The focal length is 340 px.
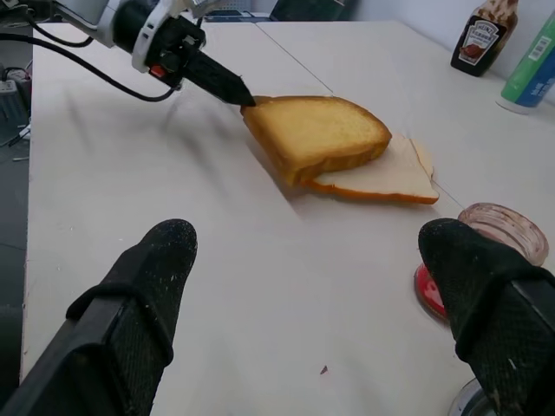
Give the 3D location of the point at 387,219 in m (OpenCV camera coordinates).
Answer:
(0.107, 0.009, 0.323)

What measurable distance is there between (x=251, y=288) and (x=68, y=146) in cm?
23.3

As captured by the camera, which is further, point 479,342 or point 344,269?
point 344,269

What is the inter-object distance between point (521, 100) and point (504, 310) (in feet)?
1.985

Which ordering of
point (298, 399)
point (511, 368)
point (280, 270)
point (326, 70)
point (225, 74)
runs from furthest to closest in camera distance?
point (326, 70)
point (225, 74)
point (280, 270)
point (298, 399)
point (511, 368)

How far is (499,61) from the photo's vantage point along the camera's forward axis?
2.112 ft

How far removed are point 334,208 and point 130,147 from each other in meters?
0.210

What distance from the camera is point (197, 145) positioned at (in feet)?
1.186

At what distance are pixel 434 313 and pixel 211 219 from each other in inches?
7.44

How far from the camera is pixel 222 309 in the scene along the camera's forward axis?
233 mm

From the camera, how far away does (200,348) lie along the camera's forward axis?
213 mm

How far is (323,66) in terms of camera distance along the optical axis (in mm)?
567

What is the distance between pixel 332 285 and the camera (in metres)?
0.261

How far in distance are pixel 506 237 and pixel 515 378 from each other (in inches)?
7.12

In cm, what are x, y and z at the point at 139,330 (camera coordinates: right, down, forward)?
(-2.6, 2.3, 6.6)

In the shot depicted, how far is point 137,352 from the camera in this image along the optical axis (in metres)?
0.065

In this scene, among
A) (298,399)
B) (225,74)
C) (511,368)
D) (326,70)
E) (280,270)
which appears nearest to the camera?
(511,368)

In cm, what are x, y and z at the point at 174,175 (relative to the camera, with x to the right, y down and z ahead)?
(-9.3, -3.3, 32.2)

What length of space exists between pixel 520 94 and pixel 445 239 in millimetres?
581

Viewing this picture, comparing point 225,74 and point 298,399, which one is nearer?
point 298,399

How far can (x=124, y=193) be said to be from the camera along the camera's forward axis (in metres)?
0.296

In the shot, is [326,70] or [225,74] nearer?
[225,74]

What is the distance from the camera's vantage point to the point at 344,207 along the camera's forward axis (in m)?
0.326
